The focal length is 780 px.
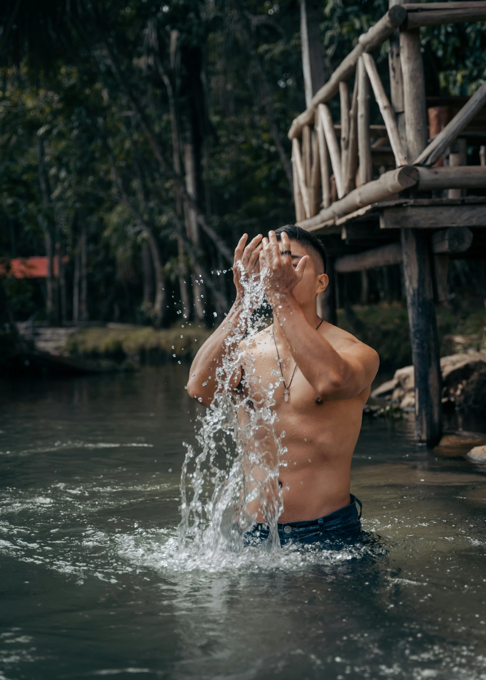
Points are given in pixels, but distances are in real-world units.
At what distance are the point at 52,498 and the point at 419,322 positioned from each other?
359cm

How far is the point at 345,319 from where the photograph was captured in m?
18.4

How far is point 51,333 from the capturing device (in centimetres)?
2569

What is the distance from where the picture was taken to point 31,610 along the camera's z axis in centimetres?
329

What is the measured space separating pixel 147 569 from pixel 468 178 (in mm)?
4392

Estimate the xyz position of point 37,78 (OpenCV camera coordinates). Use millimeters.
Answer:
(-3960, -5049, 14977)

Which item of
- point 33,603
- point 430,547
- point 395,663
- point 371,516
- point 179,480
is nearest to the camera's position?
point 395,663

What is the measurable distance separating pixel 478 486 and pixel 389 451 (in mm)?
1761

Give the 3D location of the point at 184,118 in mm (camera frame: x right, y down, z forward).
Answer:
(-1565, -5946, 20859)

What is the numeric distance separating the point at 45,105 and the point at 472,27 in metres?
14.3

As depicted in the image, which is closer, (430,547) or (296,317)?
(296,317)

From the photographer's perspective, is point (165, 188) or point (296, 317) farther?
point (165, 188)

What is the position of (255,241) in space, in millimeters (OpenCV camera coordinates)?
(52, -409, 3225)

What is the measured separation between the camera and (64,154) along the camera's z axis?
23266mm

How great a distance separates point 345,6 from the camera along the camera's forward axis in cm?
1370

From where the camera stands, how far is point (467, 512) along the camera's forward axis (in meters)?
4.96

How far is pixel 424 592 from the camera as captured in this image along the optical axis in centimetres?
336

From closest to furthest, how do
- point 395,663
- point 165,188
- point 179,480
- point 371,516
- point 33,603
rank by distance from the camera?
1. point 395,663
2. point 33,603
3. point 371,516
4. point 179,480
5. point 165,188

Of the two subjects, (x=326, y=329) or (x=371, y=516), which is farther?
(x=371, y=516)

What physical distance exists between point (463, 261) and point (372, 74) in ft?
39.6

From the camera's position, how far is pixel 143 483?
20.5ft

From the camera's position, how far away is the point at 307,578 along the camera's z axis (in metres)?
3.43

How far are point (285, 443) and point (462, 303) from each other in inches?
606
